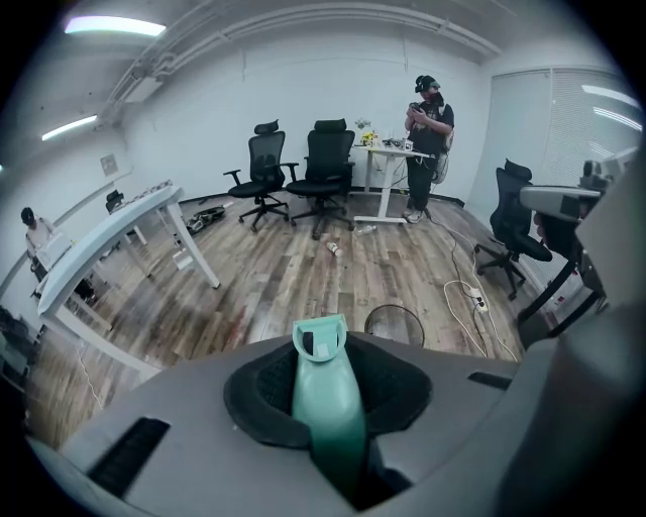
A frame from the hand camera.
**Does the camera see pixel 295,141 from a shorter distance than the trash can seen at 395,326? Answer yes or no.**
no

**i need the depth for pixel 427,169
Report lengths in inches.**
approximately 47.2 inches

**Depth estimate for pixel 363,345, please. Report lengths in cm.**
approximately 8.0 centimetres

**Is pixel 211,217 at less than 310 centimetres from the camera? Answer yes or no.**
yes

